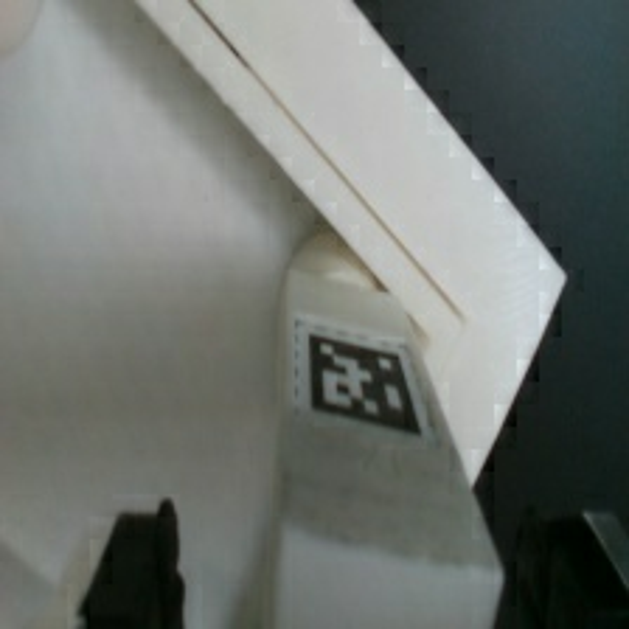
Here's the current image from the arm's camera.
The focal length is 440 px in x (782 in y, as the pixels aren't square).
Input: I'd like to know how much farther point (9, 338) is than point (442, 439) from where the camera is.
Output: about 6.6 cm
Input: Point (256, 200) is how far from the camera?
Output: about 14.2 cm
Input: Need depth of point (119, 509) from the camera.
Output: about 16.0 cm
